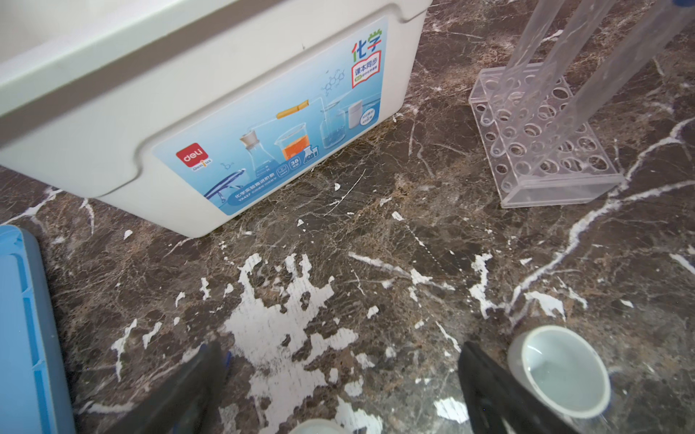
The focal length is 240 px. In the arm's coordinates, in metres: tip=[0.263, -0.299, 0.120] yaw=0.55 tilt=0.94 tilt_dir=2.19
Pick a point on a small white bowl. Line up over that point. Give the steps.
Small white bowl: pixel (554, 360)
Spot straight below the gripper: (349, 354)
Gap right in the image ≈ 0.145 m
Gap up in the image ≈ -0.005 m
Image right, in the arm's axes = (cos(yaw), sin(yaw)) = (cos(0.55), sin(0.55)) = (0.853, 0.523)
Image up, in the arm's axes = (-sin(yaw), cos(yaw)) = (-0.523, 0.853)
Move = gap right × image right + gap up × image up = 0.145 × (0.853, 0.523) + (-0.005) × (-0.523, 0.853) = (0.126, 0.072) m
New position = tip + move = (0.263, -0.299) + (0.126, 0.072) = (0.389, -0.227) m
Length of the move = √(0.126² + 0.072²) = 0.145 m
Lined up before the move (within 0.02 m)? 0.145 ≥ 0.02, so no
